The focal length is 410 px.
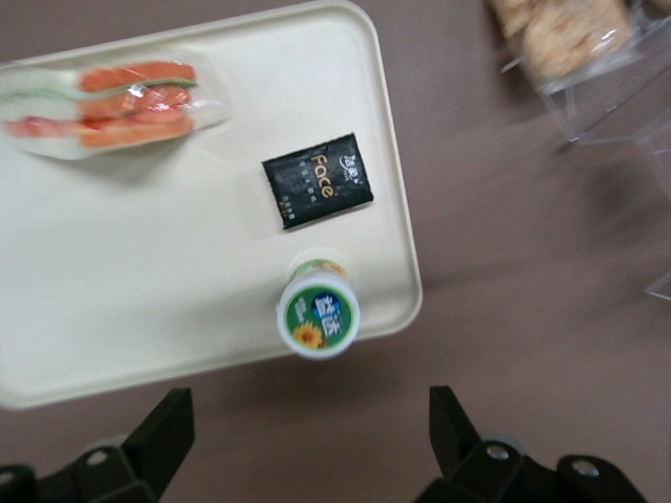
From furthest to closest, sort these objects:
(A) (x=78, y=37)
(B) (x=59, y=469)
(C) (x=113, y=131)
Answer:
(B) (x=59, y=469)
(A) (x=78, y=37)
(C) (x=113, y=131)

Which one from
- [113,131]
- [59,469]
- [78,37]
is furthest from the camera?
[59,469]

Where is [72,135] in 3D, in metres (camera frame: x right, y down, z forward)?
(-0.152, -0.066, 0.228)

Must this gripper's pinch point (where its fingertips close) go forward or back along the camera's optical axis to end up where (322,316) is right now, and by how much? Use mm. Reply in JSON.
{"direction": "forward", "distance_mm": 104}

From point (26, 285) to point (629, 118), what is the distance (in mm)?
520

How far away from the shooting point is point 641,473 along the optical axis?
1.257 ft

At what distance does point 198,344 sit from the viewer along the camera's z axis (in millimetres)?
346

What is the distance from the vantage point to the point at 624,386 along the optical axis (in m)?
0.37

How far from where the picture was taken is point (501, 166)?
1.098 ft

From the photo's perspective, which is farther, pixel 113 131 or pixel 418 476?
pixel 418 476

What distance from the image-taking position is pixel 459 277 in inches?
13.69

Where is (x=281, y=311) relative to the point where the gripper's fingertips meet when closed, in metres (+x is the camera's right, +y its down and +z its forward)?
(-0.028, -0.015, 0.104)

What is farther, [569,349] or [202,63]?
[569,349]

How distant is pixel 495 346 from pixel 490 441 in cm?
28.1

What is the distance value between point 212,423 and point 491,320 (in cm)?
26.4

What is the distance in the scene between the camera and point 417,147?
1.083ft

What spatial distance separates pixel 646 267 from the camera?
1.157 ft

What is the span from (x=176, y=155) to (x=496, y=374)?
333 millimetres

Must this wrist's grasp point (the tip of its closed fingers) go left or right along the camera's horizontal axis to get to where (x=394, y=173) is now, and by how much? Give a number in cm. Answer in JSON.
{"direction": "right", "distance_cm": 5.4}

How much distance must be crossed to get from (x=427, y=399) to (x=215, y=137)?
0.950ft

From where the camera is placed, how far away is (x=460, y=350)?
0.36 m

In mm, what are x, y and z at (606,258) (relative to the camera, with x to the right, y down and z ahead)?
(233, 5, 350)

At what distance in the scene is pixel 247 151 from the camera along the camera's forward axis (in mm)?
324

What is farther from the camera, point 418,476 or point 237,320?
point 418,476

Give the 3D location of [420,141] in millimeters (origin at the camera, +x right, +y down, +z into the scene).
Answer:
(66, -90, 329)

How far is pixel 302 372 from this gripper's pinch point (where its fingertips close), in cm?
20.8

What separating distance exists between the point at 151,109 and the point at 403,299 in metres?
0.24
